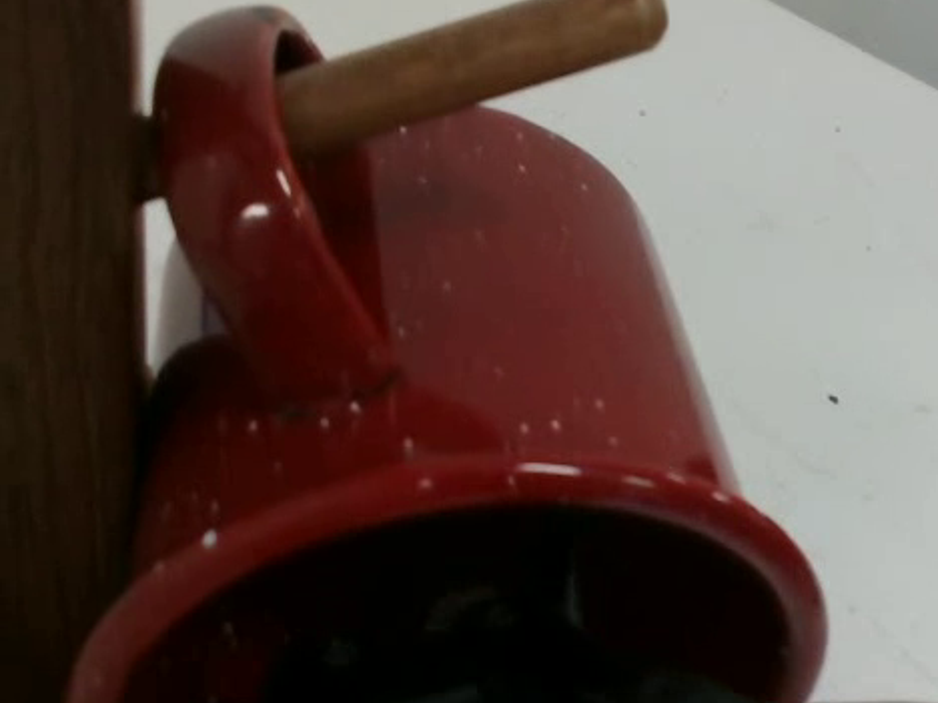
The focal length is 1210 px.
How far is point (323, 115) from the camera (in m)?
0.14
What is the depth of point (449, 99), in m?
0.14
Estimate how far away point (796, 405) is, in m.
0.35
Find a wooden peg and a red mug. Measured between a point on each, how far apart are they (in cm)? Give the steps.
Wooden peg: pixel (467, 63), depth ≈ 13.6 cm
Red mug: pixel (496, 411), depth ≈ 14.1 cm
Offset across the image ≈ 3.9 cm
Depth offset = 14.1 − 13.6 = 0.5 cm
Distance = √(offset across the image² + depth offset²) = √(3.9² + 0.5²) = 3.9 cm
